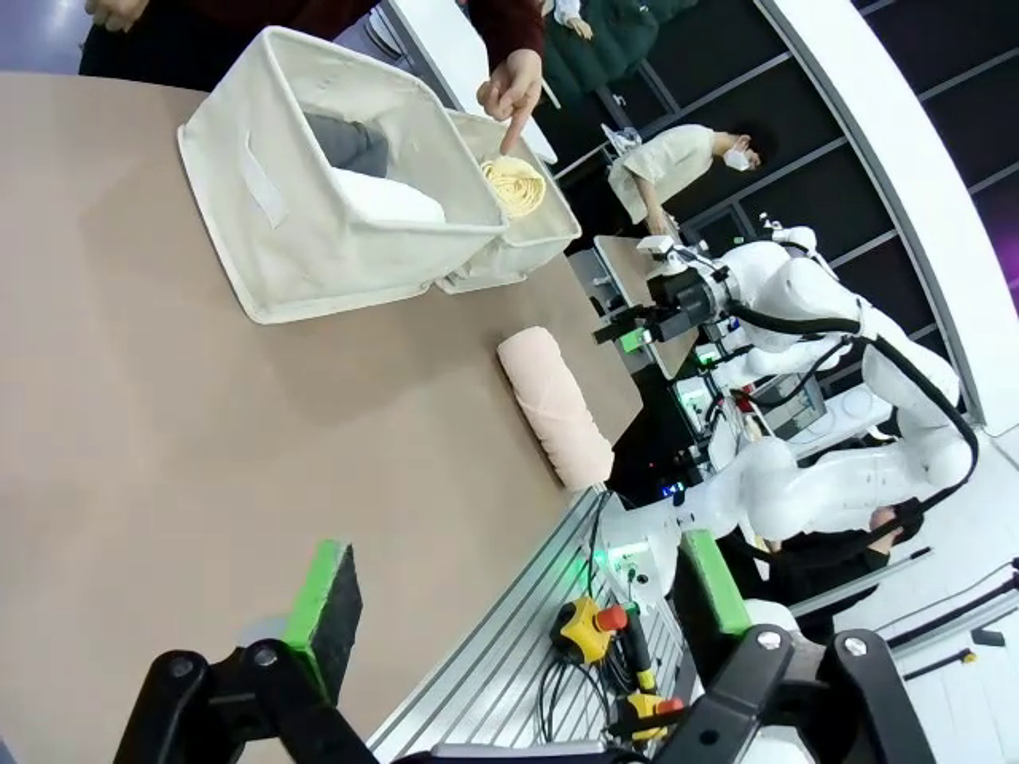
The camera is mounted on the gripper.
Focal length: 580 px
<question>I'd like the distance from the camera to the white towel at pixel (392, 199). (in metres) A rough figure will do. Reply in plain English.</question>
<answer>The camera sees the white towel at pixel (392, 199) at a depth of 0.55 metres.</answer>
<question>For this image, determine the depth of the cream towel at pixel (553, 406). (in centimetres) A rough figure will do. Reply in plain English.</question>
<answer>The cream towel at pixel (553, 406) has a depth from the camera of 71 centimetres.</answer>
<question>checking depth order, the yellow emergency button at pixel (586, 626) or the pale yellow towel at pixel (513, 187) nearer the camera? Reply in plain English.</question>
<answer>Checking the yellow emergency button at pixel (586, 626) against the pale yellow towel at pixel (513, 187), the one with less depth is the pale yellow towel.</answer>
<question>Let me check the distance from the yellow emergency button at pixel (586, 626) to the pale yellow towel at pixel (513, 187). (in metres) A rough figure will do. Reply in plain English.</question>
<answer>Measured in 3D, the distance from the yellow emergency button at pixel (586, 626) to the pale yellow towel at pixel (513, 187) is 0.62 metres.</answer>
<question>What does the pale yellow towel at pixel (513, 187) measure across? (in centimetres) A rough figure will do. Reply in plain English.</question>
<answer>Edge to edge, the pale yellow towel at pixel (513, 187) spans 6 centimetres.</answer>
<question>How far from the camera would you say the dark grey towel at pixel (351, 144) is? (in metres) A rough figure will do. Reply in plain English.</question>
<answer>The dark grey towel at pixel (351, 144) sits 0.54 metres from the camera.</answer>
